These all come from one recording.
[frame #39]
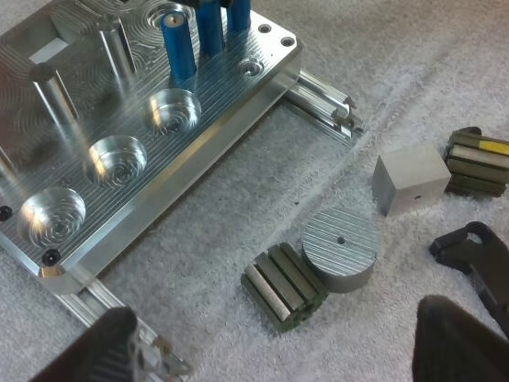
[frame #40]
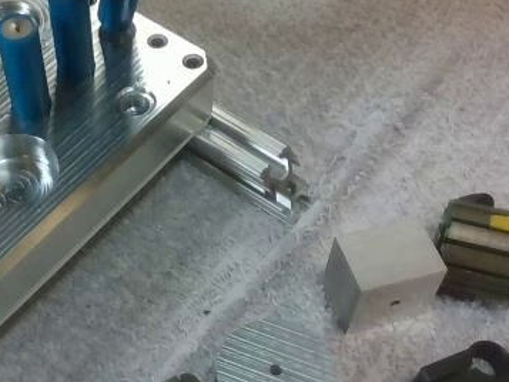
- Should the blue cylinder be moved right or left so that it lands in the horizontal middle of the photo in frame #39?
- right
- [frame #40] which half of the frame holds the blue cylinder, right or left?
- left
